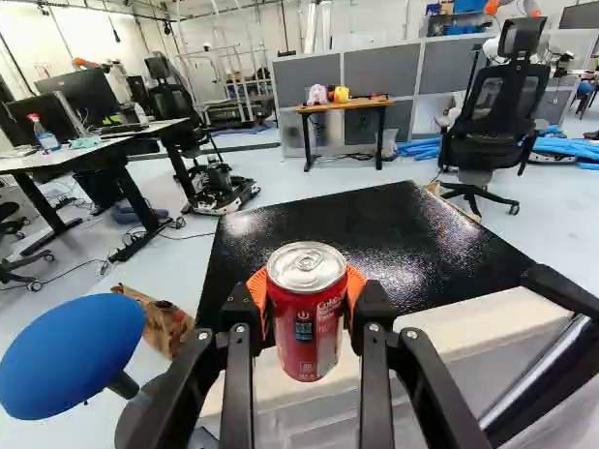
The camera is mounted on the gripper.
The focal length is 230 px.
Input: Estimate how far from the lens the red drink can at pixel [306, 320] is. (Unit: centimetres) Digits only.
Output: 15.3
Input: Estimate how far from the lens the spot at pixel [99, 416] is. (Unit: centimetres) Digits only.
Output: 89.9
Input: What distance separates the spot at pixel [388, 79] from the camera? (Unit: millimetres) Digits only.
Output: 2710
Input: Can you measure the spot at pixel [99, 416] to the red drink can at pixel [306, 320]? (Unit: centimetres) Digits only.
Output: 132.3
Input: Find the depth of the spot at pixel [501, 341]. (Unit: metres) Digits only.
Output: 0.228
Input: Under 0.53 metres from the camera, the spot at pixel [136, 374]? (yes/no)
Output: No
